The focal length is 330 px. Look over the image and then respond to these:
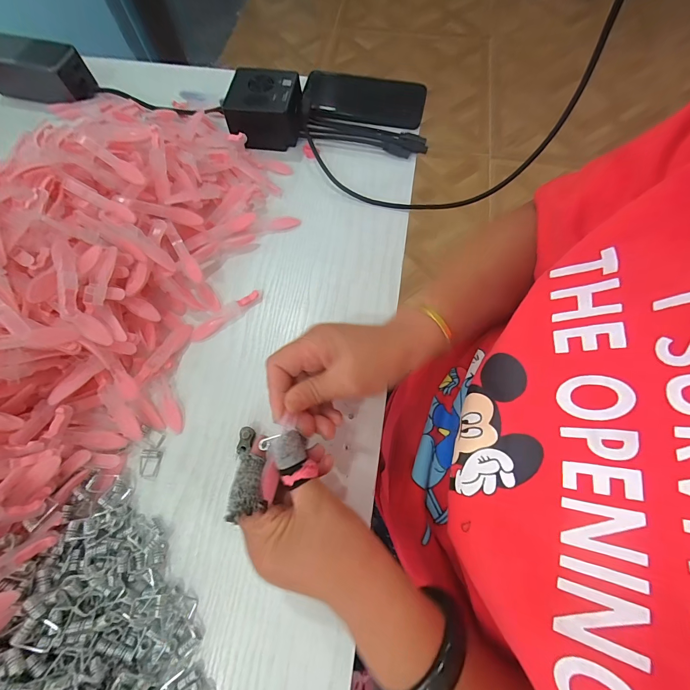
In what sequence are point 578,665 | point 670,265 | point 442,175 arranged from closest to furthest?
1. point 578,665
2. point 670,265
3. point 442,175

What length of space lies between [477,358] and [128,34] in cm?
160.3

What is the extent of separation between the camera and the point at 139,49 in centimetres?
117.0

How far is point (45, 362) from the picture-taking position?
27.0 centimetres

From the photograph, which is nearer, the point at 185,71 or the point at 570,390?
the point at 570,390

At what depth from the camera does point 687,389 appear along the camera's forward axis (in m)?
0.16

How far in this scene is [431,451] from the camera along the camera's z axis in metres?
0.32

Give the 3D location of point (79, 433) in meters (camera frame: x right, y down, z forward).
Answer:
(-0.221, 0.074, 0.278)

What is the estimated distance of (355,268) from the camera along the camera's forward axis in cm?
35.0

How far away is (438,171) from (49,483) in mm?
1664

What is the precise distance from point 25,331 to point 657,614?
0.41 metres

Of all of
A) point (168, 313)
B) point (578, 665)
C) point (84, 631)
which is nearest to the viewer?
point (578, 665)

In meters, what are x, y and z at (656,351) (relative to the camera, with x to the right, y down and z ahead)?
(0.158, 0.003, 0.169)

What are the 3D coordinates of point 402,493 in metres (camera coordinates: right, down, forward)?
(0.056, 0.145, 0.325)

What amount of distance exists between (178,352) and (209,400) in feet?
0.19

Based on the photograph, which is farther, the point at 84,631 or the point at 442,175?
the point at 442,175

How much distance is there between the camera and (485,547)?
206 mm

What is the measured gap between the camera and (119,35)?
1.18 metres

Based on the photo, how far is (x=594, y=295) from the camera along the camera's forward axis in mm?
200

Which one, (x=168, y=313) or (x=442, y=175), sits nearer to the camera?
(x=168, y=313)

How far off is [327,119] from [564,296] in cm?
37.0

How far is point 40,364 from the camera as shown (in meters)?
0.27

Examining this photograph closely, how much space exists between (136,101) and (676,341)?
588 mm
